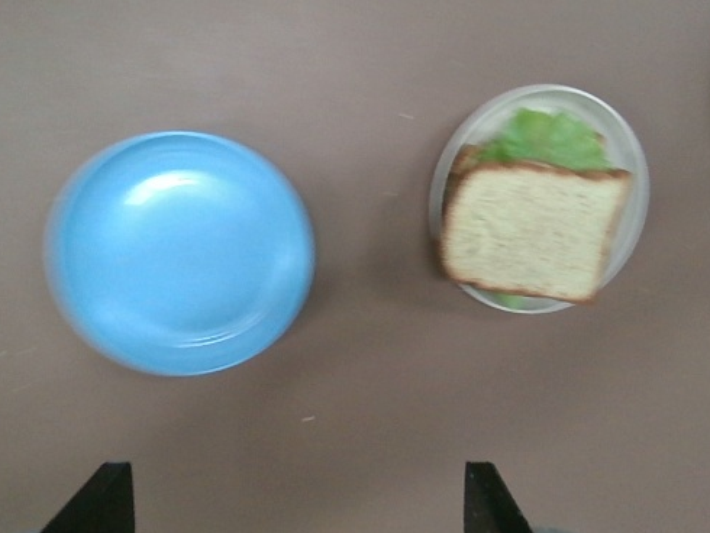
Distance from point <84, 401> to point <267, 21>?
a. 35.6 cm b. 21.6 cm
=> a. 35.6 cm
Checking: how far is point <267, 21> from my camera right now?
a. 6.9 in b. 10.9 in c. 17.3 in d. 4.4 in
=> c. 17.3 in
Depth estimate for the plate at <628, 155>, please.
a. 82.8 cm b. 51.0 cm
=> b. 51.0 cm
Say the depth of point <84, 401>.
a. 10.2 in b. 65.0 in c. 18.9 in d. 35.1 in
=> c. 18.9 in
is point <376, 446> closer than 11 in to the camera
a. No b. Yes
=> a. No
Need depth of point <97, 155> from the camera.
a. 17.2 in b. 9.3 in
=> a. 17.2 in
